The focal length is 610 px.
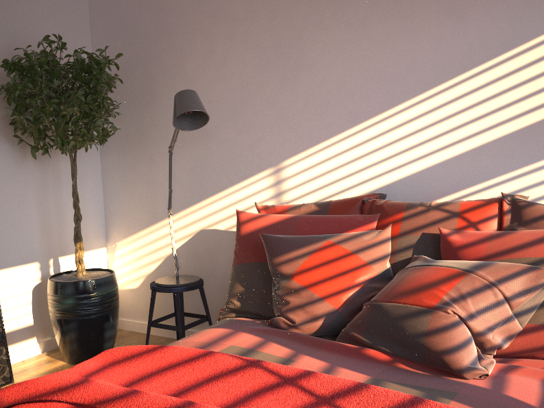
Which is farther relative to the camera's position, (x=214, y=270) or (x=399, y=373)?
(x=214, y=270)

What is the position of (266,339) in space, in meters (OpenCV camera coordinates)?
(-0.02, 0.53, 2.35)

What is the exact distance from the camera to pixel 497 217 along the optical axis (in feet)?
9.03

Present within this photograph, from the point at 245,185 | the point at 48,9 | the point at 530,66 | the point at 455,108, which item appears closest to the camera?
the point at 530,66

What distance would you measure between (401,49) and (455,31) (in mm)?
274

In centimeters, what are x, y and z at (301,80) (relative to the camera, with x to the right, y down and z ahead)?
(16, -70, 348)

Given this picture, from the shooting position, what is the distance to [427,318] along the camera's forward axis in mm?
2093

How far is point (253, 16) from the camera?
3601 mm

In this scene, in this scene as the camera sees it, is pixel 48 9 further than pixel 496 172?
Yes

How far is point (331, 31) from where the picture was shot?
3354mm

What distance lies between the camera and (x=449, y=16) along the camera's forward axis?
3.02 meters

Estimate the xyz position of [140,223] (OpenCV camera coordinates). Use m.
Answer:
(-0.93, 0.14, 4.26)

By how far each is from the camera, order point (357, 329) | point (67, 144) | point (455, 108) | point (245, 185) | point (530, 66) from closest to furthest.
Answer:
1. point (357, 329)
2. point (530, 66)
3. point (455, 108)
4. point (67, 144)
5. point (245, 185)

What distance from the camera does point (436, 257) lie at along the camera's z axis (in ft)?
8.88

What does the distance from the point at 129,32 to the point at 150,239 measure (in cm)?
142

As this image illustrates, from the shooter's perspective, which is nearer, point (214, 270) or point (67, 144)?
point (67, 144)

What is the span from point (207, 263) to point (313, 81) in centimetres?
137

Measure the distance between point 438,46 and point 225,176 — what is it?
1485 mm

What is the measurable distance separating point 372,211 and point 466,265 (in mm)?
834

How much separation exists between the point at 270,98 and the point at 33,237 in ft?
5.89

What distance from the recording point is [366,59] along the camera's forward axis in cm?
327

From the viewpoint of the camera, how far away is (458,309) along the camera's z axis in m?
2.10

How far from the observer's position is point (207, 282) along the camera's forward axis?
3.99 metres
